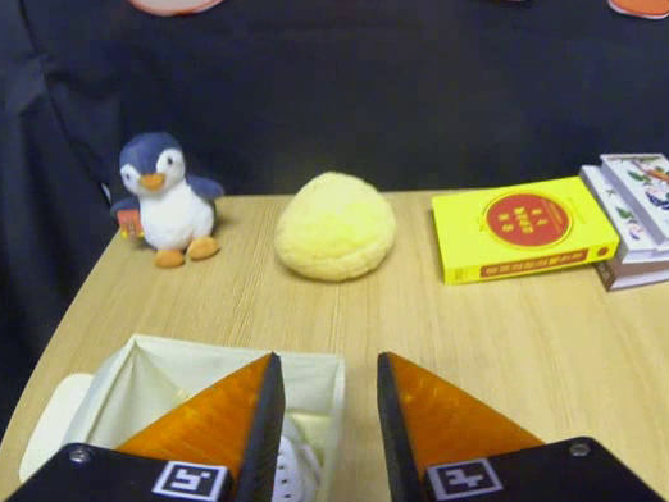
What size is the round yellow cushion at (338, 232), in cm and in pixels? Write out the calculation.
Physical span ~ 14.4 cm
Edge pixels: (292, 198), (379, 263)
Apparent span = sqrt((379 - 292)**2 + (263 - 198)**2) = 109 px
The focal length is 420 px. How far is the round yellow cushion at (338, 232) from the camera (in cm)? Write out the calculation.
Depth = focal length * physical span / apparent span = 420 * 14.4 / 109 = 55.5 cm
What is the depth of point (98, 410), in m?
0.243
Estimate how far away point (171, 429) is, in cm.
9.1
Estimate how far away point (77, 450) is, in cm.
6.5
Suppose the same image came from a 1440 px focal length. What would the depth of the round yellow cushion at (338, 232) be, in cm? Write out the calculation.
Depth = focal length * physical span / apparent span = 1440 * 14.4 / 109 = 190.2 cm
